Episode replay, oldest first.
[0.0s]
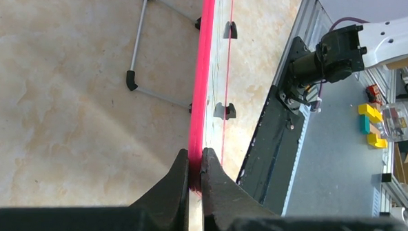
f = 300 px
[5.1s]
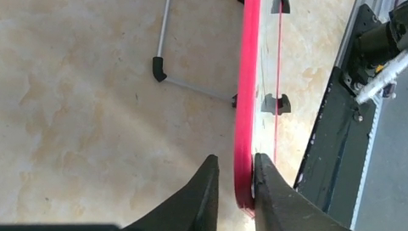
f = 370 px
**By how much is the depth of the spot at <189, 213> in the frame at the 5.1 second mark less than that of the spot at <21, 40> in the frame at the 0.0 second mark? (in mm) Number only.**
219

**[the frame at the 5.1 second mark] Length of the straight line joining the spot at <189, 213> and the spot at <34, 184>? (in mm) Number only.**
255

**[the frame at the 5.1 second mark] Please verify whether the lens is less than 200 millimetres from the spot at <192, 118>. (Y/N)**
N

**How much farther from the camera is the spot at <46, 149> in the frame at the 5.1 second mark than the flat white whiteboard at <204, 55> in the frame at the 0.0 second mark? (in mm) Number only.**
171

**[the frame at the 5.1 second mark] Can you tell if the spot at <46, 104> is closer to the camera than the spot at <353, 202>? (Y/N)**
Y

